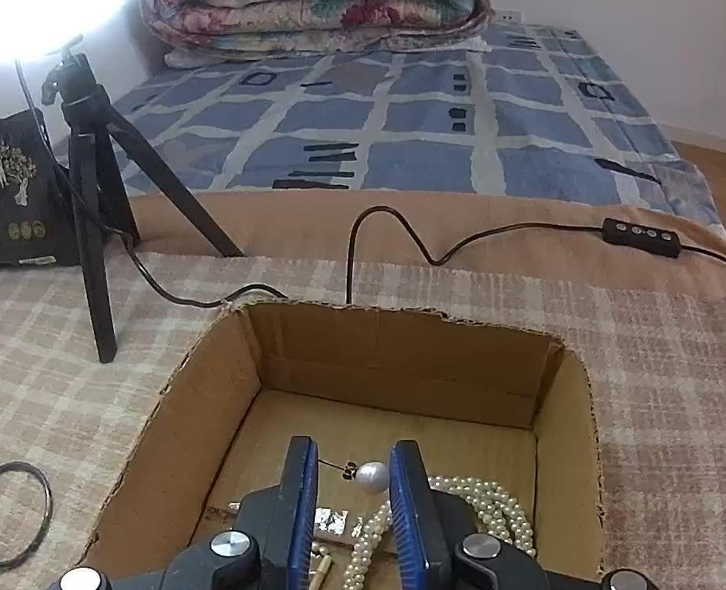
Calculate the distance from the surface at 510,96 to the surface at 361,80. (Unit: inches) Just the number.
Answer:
9.6
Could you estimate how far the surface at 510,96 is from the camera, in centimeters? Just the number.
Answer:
66.5
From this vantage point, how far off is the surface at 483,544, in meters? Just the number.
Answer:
0.077
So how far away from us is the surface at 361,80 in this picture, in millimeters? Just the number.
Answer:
754
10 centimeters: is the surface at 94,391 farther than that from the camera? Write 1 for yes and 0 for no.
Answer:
1
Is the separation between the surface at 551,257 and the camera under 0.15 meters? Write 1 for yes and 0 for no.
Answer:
0
